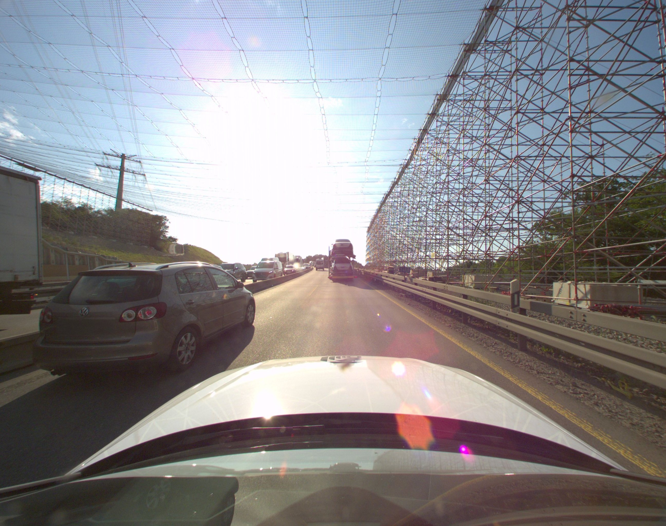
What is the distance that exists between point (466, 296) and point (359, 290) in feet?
26.4

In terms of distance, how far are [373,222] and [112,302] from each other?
78.4m

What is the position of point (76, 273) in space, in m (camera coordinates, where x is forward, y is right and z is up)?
(2.65, -2.77, -0.12)

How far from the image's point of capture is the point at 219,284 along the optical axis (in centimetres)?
484

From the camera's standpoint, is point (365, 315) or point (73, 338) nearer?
point (73, 338)

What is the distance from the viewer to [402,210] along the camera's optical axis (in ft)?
117

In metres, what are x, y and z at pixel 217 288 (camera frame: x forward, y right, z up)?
(4.88, -2.35, -0.52)

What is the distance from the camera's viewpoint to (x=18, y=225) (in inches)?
260

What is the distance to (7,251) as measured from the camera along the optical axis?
6.38 metres

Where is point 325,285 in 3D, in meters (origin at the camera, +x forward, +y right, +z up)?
(17.78, -0.86, -1.69)

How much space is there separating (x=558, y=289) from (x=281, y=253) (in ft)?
137

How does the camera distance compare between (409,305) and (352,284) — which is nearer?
(409,305)

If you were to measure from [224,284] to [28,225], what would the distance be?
6.64m

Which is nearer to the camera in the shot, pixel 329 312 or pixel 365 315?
pixel 365 315

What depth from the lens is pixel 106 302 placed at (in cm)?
253

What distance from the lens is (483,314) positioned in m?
4.96

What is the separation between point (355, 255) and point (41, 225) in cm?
1824

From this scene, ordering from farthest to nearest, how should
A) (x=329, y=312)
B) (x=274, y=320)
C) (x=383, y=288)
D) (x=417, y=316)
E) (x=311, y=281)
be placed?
(x=311, y=281) > (x=383, y=288) > (x=329, y=312) > (x=417, y=316) > (x=274, y=320)

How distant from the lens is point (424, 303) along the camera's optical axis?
30.4 feet

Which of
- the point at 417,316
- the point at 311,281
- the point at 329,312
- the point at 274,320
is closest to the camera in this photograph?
the point at 274,320

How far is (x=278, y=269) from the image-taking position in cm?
2399

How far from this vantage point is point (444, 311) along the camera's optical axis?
7717 mm

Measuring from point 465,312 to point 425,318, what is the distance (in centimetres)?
109
